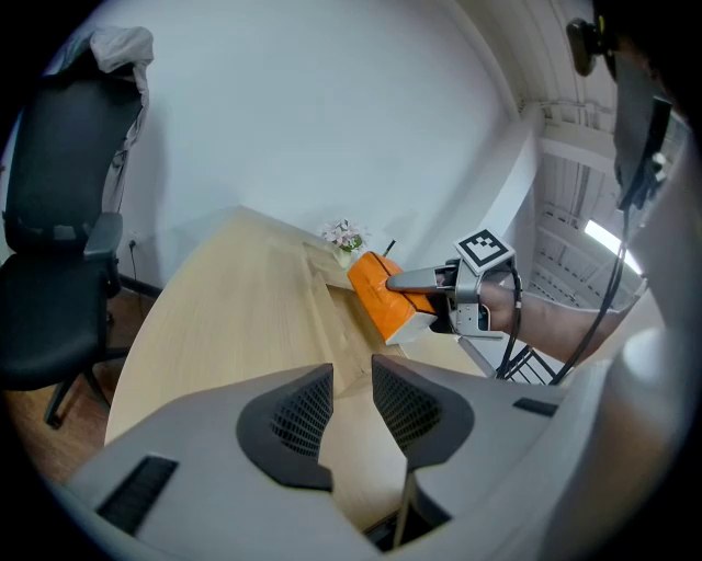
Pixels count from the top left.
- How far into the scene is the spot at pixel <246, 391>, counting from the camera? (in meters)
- 0.062 m
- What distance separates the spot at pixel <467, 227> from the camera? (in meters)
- 1.122 m
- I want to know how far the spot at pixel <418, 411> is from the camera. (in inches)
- 2.5 in
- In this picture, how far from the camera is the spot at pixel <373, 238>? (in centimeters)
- 105.5 cm
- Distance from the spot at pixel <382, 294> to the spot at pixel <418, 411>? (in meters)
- 0.191 m
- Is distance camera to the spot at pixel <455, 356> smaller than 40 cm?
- No
